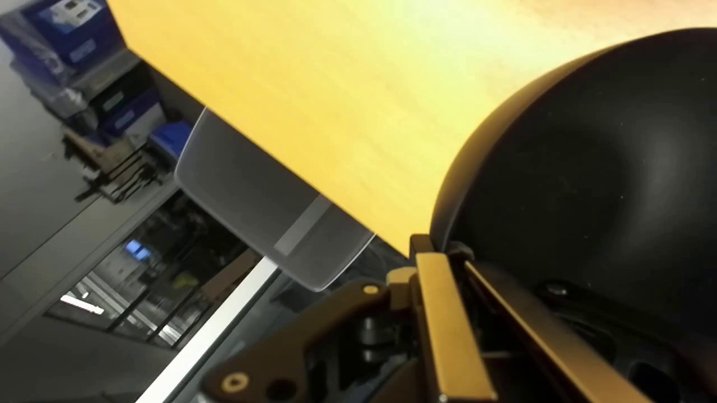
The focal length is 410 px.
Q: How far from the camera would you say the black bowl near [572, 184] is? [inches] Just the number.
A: 8.2
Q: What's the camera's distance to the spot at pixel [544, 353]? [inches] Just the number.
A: 3.4
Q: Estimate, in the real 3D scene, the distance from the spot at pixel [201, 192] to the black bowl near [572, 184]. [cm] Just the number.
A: 95.3
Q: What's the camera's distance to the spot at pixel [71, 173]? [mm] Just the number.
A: 3591
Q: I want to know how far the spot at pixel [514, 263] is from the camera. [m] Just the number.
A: 0.215
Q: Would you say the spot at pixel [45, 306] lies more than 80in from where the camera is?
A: Yes.
